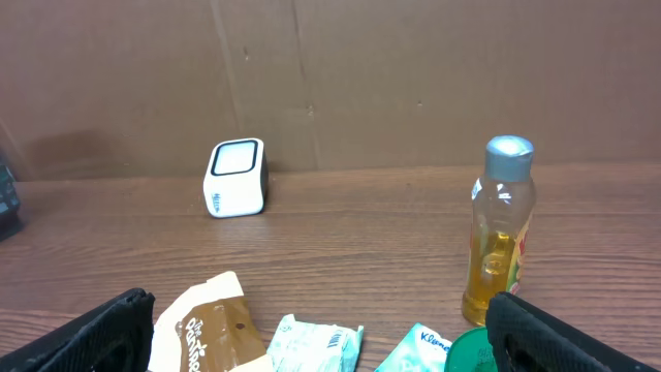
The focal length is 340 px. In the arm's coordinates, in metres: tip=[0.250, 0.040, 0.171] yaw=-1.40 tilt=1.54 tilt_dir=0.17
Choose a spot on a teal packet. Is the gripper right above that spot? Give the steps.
Teal packet: pixel (418, 355)
Spot straight below the gripper: below the image
Offset right in the image ≈ 0.049 m
Offset up in the image ≈ 0.094 m
Image right, in the arm's axes = (cos(yaw), sin(yaw)) = (cos(-1.40), sin(-1.40)) = (0.170, -0.985)
Image up, in the arm's axes = (-sin(yaw), cos(yaw)) = (0.985, 0.170)
Move = offset right · image right + offset up · image up = 0.049 · (0.170, -0.985) + 0.094 · (0.985, 0.170) = (0.101, -0.032) m
Target = tip + move = (0.250, 0.040) + (0.101, -0.032) = (0.351, 0.008) m
Distance to move = √(0.101² + (-0.032)²) = 0.106 m
Lined up (within 0.02 m)? 0.106 ≥ 0.02, so no
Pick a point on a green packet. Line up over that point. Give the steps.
Green packet: pixel (311, 346)
Spot straight below the gripper: below the image
Offset right in the image ≈ -0.033 m
Offset up in the image ≈ 0.115 m
Image right, in the arm's axes = (cos(yaw), sin(yaw)) = (cos(-1.40), sin(-1.40)) = (0.170, -0.985)
Image up, in the arm's axes = (-sin(yaw), cos(yaw)) = (0.985, 0.170)
Move = offset right · image right + offset up · image up = -0.033 · (0.170, -0.985) + 0.115 · (0.985, 0.170) = (0.108, 0.052) m
Target = tip + move = (0.250, 0.040) + (0.108, 0.052) = (0.358, 0.092) m
Distance to move = √(0.108² + 0.052²) = 0.120 m
Lined up before moving (within 0.02 m)? 0.120 ≥ 0.02, so no
